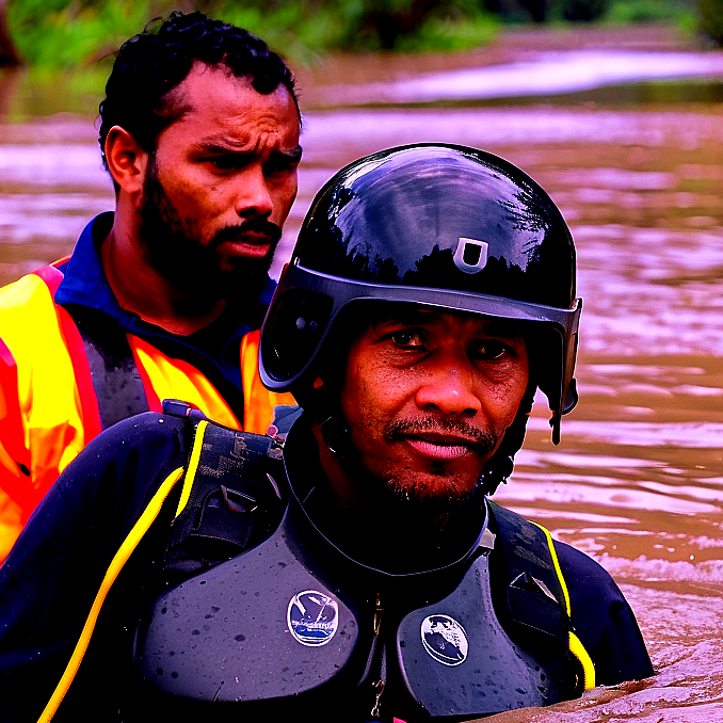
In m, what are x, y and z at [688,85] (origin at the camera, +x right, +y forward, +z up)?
(5.07, 26.17, 4.28)

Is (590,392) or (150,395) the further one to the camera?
(590,392)

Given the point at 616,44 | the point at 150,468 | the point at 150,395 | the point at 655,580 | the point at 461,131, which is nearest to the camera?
the point at 150,468

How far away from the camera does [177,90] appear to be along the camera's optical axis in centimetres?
449

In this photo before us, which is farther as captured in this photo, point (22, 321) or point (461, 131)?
point (461, 131)

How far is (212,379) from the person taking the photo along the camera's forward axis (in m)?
4.26

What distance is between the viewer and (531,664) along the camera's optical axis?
2.93 metres

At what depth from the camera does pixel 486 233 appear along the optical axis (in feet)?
9.24

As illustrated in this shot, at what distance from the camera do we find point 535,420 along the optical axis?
7.02m

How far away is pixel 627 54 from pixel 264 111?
3763 centimetres

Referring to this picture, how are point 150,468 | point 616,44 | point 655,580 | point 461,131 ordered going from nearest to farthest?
point 150,468
point 655,580
point 461,131
point 616,44

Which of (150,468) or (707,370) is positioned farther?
(707,370)

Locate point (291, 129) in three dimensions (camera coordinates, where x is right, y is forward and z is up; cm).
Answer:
(-19, 450, 62)

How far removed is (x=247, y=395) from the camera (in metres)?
4.27

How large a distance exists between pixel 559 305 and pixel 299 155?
181cm

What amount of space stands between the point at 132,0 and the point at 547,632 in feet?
88.8

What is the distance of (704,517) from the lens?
579cm

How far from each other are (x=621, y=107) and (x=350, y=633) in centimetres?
1974

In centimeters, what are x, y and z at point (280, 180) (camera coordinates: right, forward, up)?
(-22, 453, 48)

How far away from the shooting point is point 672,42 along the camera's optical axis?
51.2m

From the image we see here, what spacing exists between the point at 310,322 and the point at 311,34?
33209 mm

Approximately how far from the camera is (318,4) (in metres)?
37.0

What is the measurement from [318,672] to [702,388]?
4.83 m
